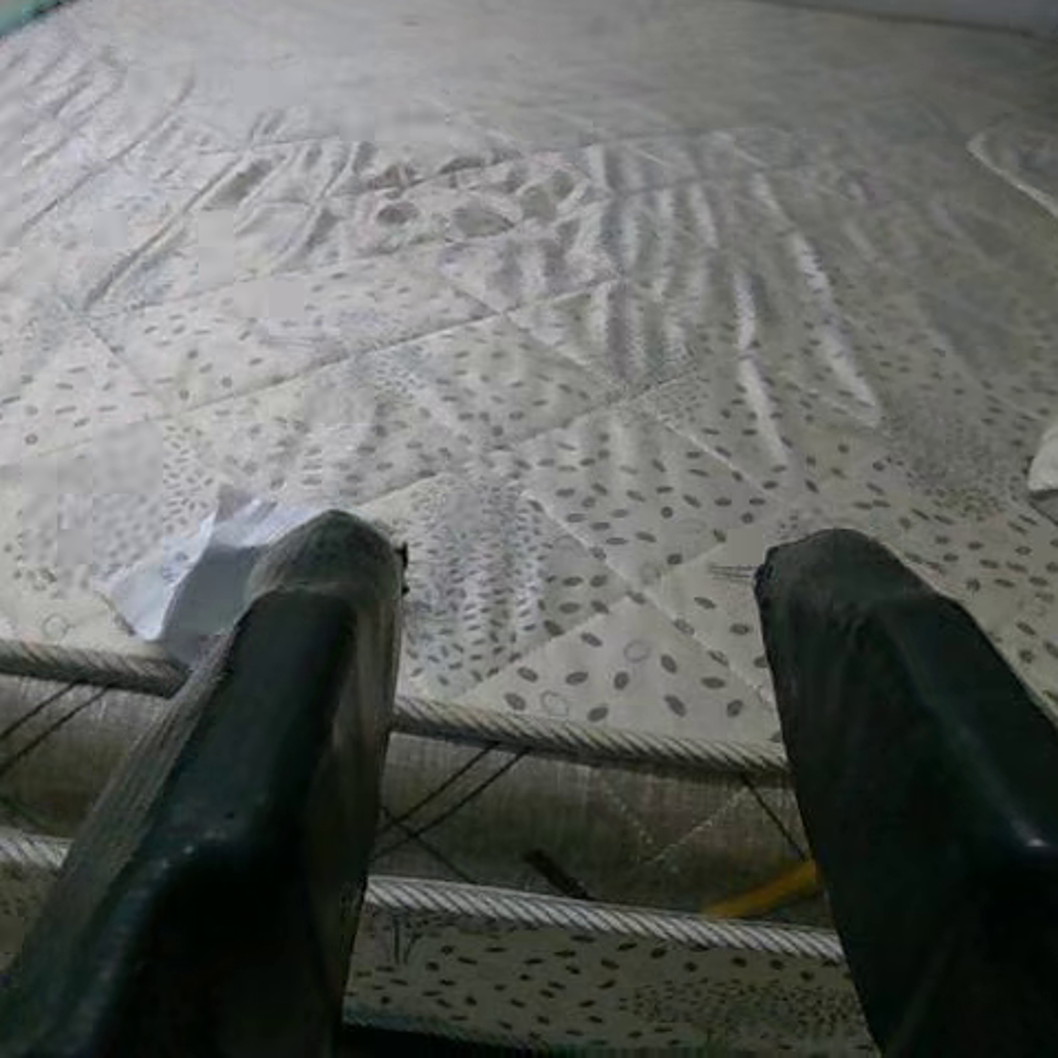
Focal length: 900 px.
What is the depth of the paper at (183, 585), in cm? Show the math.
Actual size ≈ 5.8 cm
Endpoints: (142, 638), (254, 497)
Apparent size = √((254 − 142)² + (638 − 497)²) = 180 px
Depth = focal length × actual size / apparent size = 900 × 5.8 / 180 = 29.0 cm
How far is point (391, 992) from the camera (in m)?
0.379
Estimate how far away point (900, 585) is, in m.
0.080
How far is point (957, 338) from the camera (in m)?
0.561
